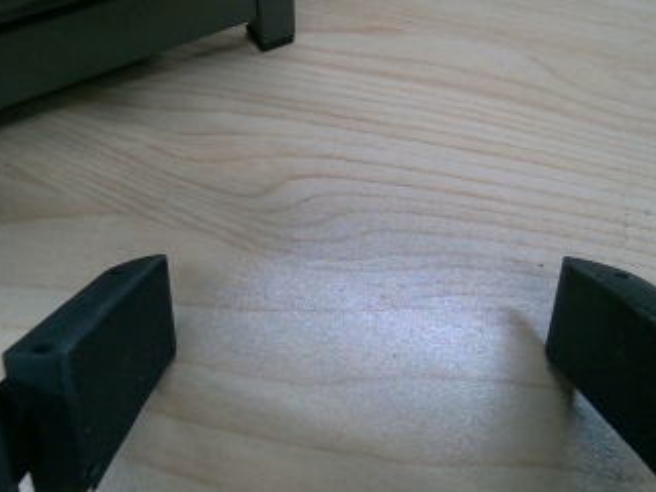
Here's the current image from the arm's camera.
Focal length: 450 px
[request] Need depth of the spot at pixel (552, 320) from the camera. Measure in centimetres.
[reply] 6.3
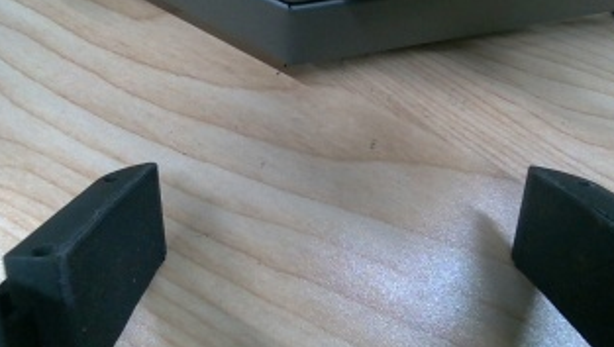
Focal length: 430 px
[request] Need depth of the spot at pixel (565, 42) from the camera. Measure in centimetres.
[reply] 9.2
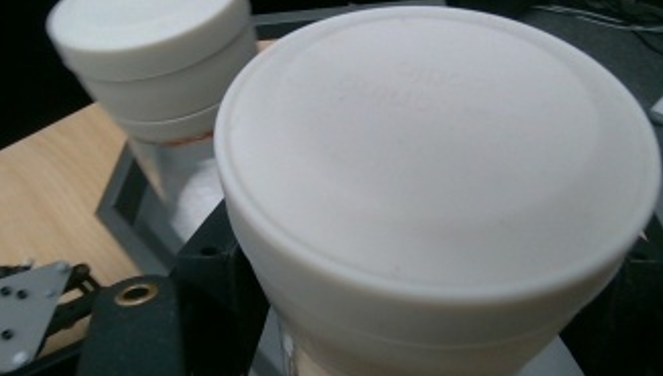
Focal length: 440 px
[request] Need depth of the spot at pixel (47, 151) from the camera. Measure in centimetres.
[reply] 46.2
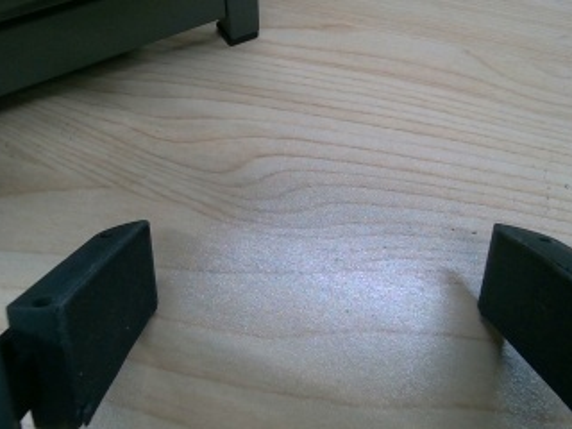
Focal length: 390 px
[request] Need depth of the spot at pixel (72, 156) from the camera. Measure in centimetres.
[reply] 8.5
